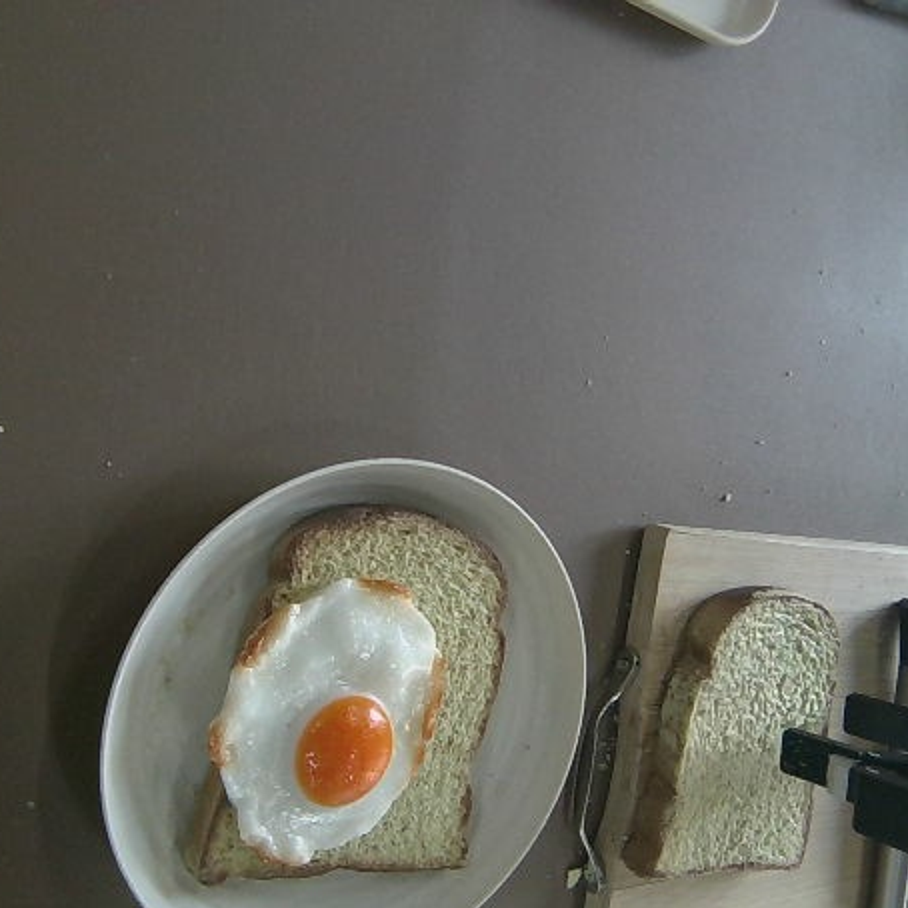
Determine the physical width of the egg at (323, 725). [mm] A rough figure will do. about 88 millimetres
